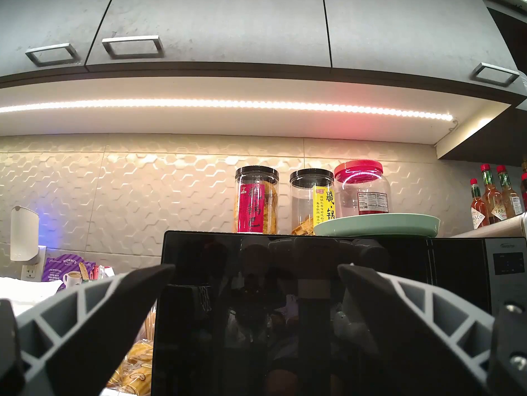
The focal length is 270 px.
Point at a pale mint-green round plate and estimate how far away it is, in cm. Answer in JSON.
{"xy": [391, 223], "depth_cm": 31.8}
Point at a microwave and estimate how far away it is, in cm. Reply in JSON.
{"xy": [261, 388], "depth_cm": 28.1}
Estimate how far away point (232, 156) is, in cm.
79.8
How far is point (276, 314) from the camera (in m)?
0.303
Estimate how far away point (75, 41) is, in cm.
48.4
